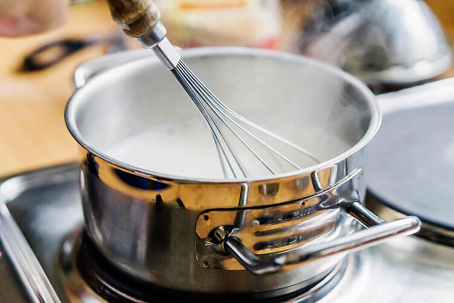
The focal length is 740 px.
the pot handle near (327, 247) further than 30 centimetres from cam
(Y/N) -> Y
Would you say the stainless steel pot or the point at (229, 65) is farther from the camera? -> The point at (229, 65)
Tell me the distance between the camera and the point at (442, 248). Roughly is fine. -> ~52 centimetres
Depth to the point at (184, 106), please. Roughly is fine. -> ~61 centimetres
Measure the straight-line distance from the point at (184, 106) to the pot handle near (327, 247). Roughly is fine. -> ~25 centimetres
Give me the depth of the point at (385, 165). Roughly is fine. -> ~60 centimetres
